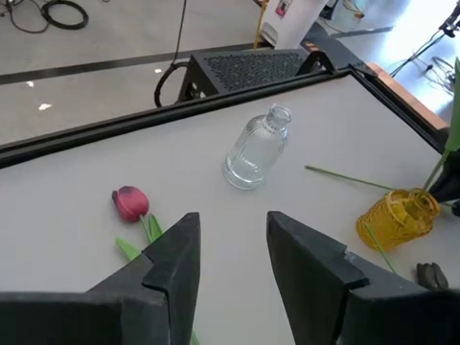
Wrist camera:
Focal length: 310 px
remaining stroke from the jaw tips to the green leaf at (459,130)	22.7 centimetres
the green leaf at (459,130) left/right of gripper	right
